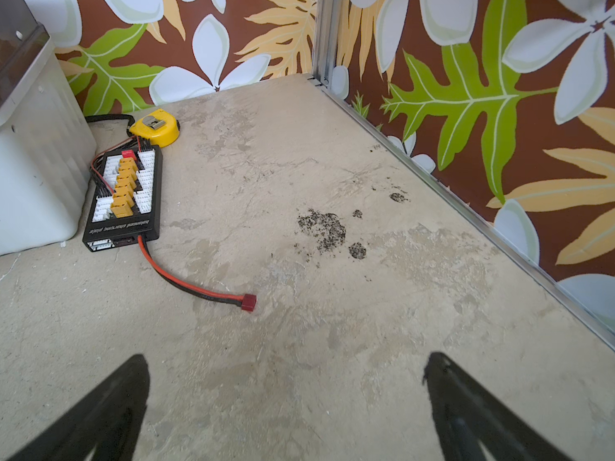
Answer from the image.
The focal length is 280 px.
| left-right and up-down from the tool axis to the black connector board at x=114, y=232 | 17.0 centimetres left, then 5.7 centimetres down. |
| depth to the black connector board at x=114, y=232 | 28.1 centimetres. |
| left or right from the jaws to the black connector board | Left. |
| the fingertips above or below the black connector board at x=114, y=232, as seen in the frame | Below. |
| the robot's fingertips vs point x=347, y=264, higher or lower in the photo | Lower. |
